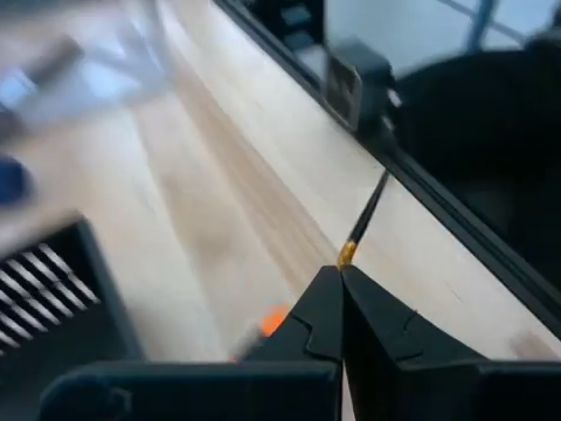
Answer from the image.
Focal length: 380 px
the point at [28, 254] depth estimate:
0.176 metres
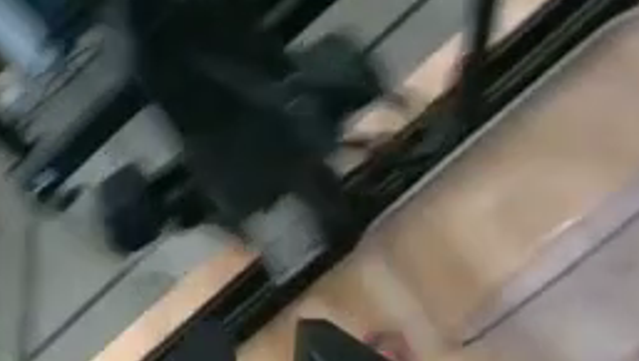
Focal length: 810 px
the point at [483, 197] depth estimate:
0.689 metres
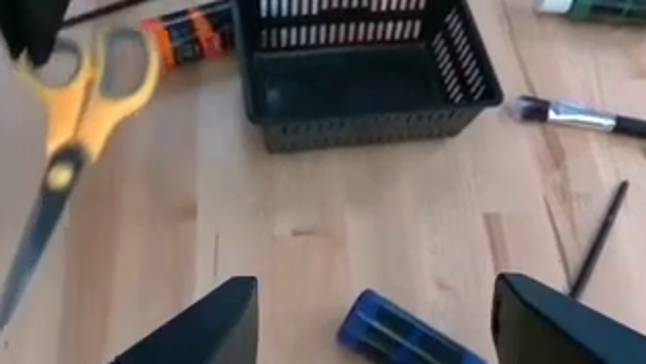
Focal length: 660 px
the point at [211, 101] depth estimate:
0.446 metres
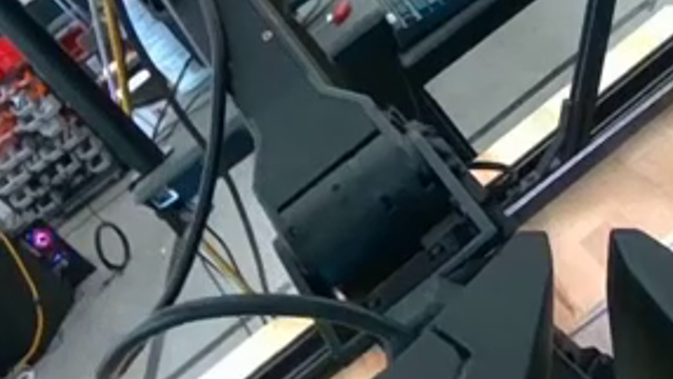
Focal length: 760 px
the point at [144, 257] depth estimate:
4.733 metres
